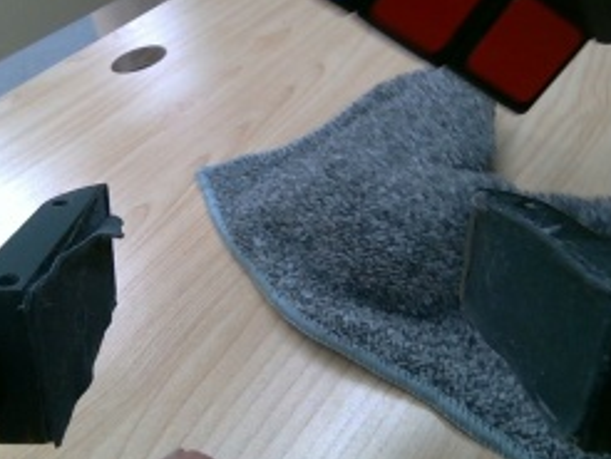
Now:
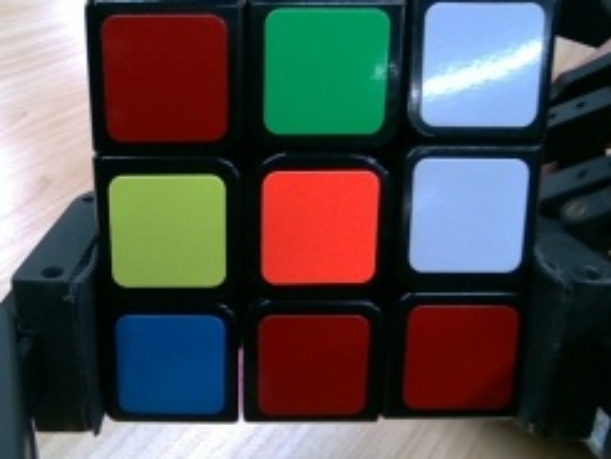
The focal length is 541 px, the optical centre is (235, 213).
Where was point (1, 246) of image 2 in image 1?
hidden
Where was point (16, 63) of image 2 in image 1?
[51, 142]
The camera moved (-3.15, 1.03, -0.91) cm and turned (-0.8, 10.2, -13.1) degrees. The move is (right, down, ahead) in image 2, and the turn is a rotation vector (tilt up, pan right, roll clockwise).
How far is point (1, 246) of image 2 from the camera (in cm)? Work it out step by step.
In image 1: hidden, so can't triangulate
Depth by eye ≈ 23.0 cm
